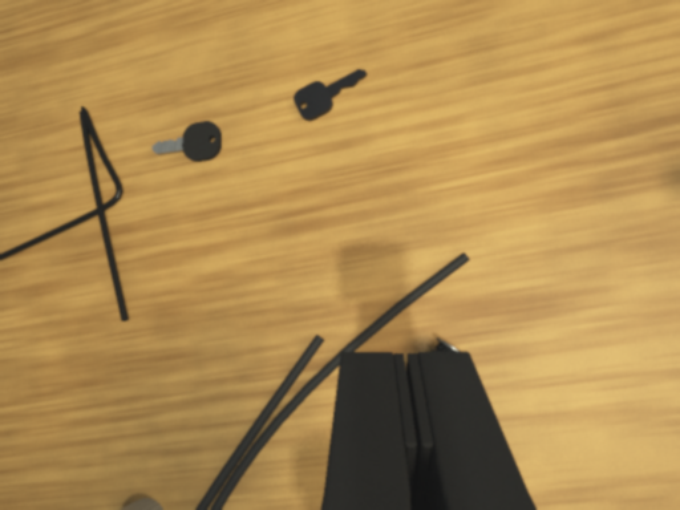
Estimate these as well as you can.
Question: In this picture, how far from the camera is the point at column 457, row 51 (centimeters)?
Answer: 26.3 cm.

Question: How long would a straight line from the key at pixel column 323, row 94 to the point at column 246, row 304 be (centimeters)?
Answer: approx 12.4 cm

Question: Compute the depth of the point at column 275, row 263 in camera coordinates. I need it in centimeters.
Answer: 26.3 cm or so.

